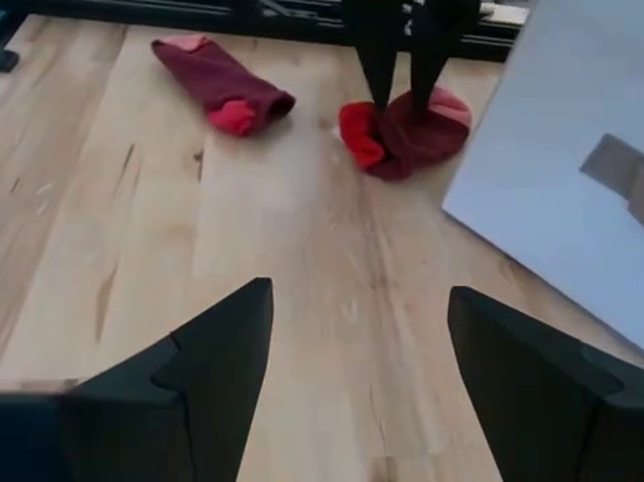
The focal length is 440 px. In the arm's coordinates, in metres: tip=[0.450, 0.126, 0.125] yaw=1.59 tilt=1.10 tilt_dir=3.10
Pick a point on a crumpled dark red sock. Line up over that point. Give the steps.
Crumpled dark red sock: pixel (409, 131)
Spot straight below the gripper: (307, 468)
Gap right in the picture ≈ 0.075 m
Gap up in the picture ≈ 0.246 m
Picture right, in the arm's axes = (cos(yaw), sin(yaw)) = (cos(1.59), sin(1.59)) = (-0.019, 1.000)
Picture up, in the arm's axes = (-sin(yaw), cos(yaw)) = (-1.000, -0.019)
Move = gap right × picture right + gap up × picture up = 0.075 × (-0.019, 1.000) + 0.246 × (-1.000, -0.019) = (-0.247, 0.070) m
Goal = tip + move = (0.450, 0.126) + (-0.247, 0.070) = (0.203, 0.196) m
Length of the move = √((-0.247)² + 0.070²) = 0.257 m
Lined up to begin with (within 0.02 m)? 0.257 ≥ 0.02, so no
